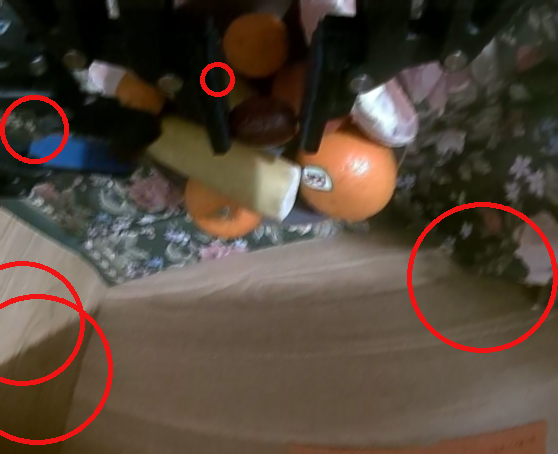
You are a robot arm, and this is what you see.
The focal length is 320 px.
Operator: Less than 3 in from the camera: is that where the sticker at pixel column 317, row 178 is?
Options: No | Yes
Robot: No
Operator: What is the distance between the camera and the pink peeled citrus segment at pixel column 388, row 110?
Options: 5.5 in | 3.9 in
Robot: 5.5 in
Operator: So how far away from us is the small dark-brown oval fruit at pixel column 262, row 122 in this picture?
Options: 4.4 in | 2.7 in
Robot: 4.4 in
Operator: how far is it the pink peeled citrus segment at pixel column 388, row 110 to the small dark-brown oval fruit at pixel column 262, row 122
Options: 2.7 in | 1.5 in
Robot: 2.7 in
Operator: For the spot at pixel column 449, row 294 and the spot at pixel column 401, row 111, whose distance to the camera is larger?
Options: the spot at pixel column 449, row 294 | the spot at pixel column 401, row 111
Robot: the spot at pixel column 449, row 294
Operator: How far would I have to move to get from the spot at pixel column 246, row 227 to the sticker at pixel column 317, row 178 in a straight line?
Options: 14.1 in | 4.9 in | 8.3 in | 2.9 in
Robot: 2.9 in
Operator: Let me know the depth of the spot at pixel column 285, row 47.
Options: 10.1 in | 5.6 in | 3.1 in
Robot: 5.6 in
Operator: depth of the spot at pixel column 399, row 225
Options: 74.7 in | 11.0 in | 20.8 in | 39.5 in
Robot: 11.0 in
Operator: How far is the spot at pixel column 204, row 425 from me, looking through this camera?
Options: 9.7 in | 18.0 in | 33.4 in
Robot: 9.7 in
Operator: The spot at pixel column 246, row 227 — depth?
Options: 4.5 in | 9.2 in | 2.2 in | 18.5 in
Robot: 9.2 in
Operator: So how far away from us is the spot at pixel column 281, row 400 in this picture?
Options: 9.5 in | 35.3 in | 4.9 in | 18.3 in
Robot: 9.5 in
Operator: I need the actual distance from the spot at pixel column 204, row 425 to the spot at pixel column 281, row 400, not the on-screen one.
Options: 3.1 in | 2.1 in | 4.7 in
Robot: 3.1 in
